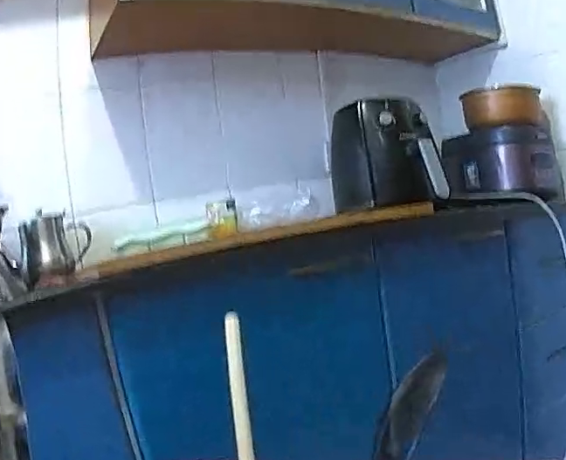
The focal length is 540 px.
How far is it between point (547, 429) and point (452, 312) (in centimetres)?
49.4

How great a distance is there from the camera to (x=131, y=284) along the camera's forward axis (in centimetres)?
72.1

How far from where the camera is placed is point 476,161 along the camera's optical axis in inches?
52.83

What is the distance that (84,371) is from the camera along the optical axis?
675 mm

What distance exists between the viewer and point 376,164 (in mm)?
1200

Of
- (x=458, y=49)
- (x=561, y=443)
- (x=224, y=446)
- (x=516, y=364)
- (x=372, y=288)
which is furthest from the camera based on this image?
(x=458, y=49)

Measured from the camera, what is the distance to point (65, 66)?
3.932ft

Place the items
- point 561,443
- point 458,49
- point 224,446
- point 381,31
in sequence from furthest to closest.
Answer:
point 458,49, point 381,31, point 561,443, point 224,446

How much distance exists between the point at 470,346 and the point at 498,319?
105mm

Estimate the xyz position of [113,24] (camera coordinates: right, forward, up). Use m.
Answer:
(-0.376, 1.075, 0.463)

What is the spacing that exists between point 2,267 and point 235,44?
2.573ft

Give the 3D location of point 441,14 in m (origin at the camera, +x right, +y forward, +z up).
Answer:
(0.400, 1.371, 0.623)

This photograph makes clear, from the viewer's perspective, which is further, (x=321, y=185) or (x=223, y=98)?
(x=321, y=185)

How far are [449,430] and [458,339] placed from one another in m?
0.190

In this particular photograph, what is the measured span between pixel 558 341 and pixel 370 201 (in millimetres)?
597

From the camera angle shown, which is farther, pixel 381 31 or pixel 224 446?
pixel 381 31

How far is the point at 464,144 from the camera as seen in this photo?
1382mm

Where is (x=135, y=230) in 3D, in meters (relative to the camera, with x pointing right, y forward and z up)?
(-0.347, 1.244, 0.013)

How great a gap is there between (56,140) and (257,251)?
662 millimetres

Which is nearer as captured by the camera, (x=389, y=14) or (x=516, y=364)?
(x=516, y=364)

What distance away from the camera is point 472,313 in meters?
1.050

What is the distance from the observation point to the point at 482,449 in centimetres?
104.2

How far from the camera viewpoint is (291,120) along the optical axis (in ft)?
4.840
